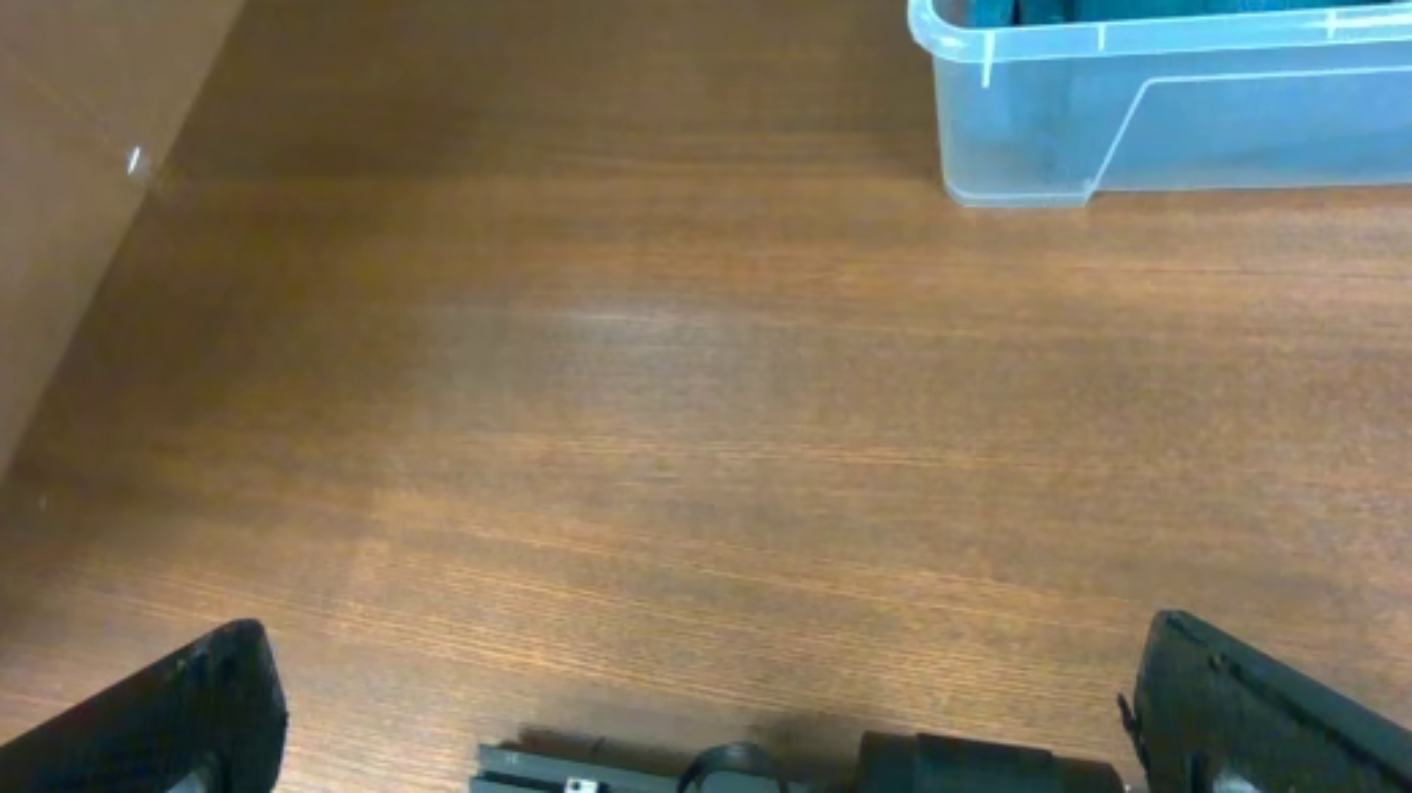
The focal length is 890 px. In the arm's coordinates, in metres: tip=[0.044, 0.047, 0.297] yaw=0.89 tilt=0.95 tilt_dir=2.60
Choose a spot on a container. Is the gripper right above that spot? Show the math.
Container: at (1383, 94)
Going straight down, the gripper lands at: (852, 772)
Gap right in the image: about 0.241 m
Gap up in the image: about 0.253 m
Image right, in the arm's axes = (cos(yaw), sin(yaw)) = (cos(0.89), sin(0.89)) = (0.629, 0.777)
Image up, in the arm's axes = (-sin(yaw), cos(yaw)) = (-0.777, 0.629)
Move = gap right * image right + gap up * image up = 0.241 * (0.629, 0.777) + 0.253 * (-0.777, 0.629) = (-0.045, 0.346) m
Target = tip + move = (0.044, 0.047) + (-0.045, 0.346) = (-0.001, 0.393) m
Distance to move = sqrt((-0.045)^2 + 0.346^2) = 0.349 m
Lined up (within 0.02 m)? 0.349 >= 0.02, so no
